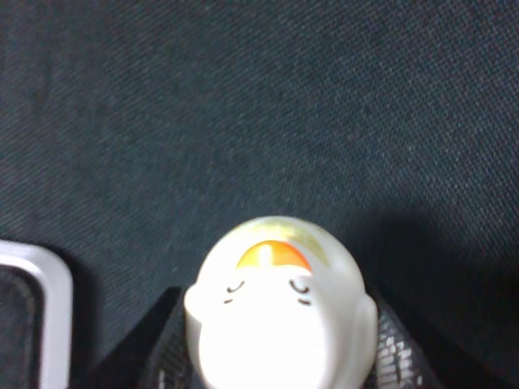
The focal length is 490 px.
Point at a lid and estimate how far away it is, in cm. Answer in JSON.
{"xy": [280, 311], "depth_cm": 9.1}
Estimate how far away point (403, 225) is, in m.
0.198
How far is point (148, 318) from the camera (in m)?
0.102
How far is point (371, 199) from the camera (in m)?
0.196
